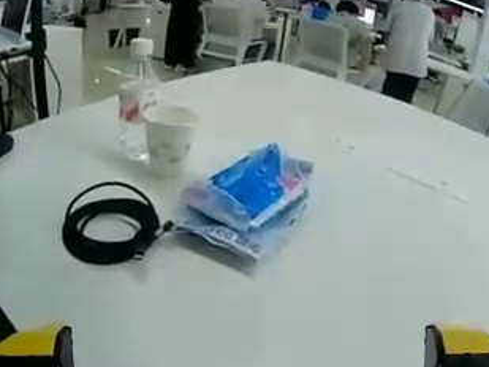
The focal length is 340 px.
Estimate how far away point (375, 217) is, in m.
0.437
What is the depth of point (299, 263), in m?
0.348
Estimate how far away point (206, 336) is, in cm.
25.7
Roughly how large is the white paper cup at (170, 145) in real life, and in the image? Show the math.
Real size ≈ 9.7 cm
Edge pixels: (170, 105), (170, 174)
Size in the image = 174 − 105 = 69 px
